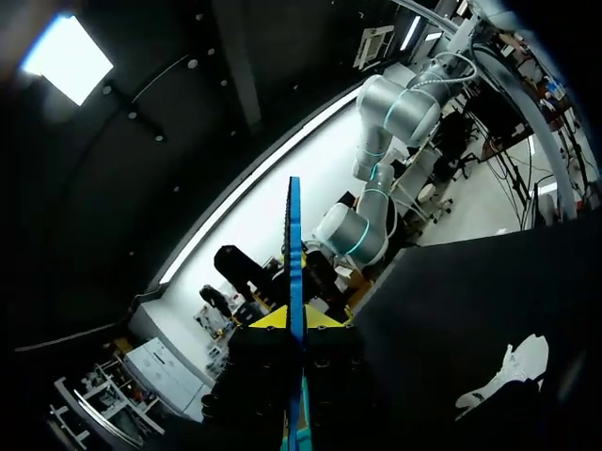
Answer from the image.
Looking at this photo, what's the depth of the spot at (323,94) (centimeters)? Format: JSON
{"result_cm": 330.1}
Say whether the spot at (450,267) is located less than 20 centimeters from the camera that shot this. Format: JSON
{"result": false}
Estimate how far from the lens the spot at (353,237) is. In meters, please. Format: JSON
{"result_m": 0.429}
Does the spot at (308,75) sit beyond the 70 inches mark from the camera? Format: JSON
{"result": true}
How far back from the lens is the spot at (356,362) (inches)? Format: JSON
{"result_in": 2.6}
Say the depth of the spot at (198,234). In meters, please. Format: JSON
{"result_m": 2.878}
